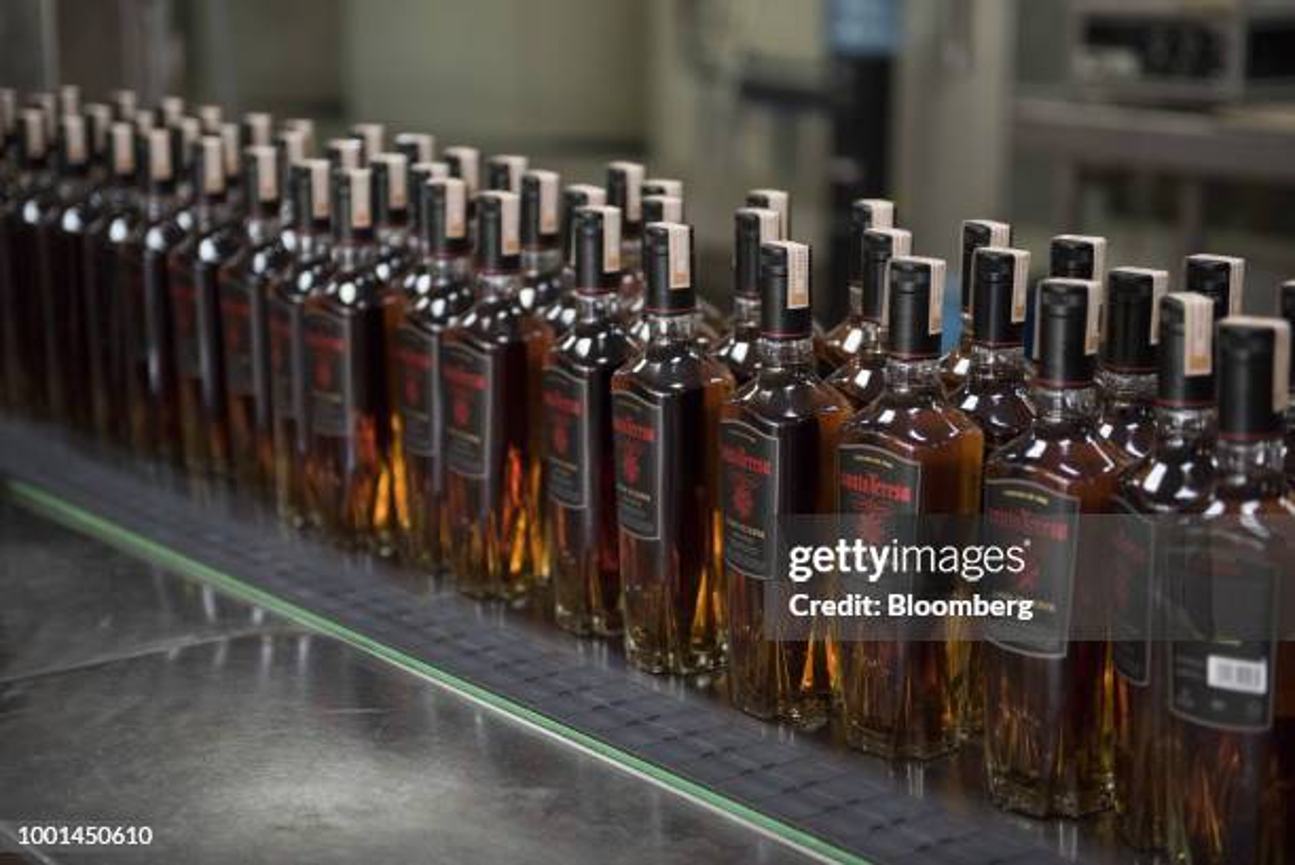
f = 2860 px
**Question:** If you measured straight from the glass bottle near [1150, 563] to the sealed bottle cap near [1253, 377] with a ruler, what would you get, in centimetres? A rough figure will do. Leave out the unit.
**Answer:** 12

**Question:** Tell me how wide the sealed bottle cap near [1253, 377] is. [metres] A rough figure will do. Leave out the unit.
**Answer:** 0.04

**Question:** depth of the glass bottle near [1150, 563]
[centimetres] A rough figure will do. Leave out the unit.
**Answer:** 150

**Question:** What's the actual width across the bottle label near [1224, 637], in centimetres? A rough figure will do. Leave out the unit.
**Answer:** 5

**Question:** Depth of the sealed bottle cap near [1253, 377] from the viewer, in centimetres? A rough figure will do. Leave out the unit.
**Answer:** 144

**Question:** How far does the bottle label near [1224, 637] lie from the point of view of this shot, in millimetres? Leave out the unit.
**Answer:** 1457

